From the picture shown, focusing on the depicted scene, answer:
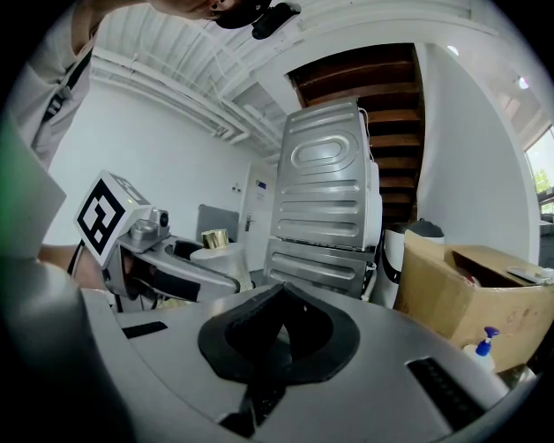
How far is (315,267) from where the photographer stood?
1.800ft

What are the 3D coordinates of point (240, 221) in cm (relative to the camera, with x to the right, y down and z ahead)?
(-63.9, -0.7, 228.3)

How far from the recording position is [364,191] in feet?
1.517

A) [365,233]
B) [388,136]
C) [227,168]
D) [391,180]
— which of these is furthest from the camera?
[227,168]

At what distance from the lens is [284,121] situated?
1.767 meters

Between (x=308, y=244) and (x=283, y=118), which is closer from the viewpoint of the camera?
(x=308, y=244)

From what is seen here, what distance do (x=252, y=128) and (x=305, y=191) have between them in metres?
1.789

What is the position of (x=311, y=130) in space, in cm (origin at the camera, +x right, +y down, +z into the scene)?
(18.8, -50.1, 62.9)

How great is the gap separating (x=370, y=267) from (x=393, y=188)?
1.571 m

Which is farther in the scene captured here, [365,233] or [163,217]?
[365,233]

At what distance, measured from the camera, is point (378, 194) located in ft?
1.619

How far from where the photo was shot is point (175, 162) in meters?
1.381

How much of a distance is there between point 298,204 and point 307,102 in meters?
1.356

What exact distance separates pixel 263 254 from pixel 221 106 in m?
2.677

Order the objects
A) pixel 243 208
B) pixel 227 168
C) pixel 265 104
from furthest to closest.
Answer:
pixel 243 208, pixel 227 168, pixel 265 104

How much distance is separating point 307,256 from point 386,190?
1.752 metres

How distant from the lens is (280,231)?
0.672 m

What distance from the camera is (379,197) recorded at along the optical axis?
481 millimetres

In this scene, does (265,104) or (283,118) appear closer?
(265,104)

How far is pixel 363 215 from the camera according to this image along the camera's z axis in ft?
1.500

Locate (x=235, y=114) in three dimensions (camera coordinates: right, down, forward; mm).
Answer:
(-575, -1465, 1492)

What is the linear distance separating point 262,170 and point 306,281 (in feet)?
8.146

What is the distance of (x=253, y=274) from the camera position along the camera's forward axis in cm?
236.8
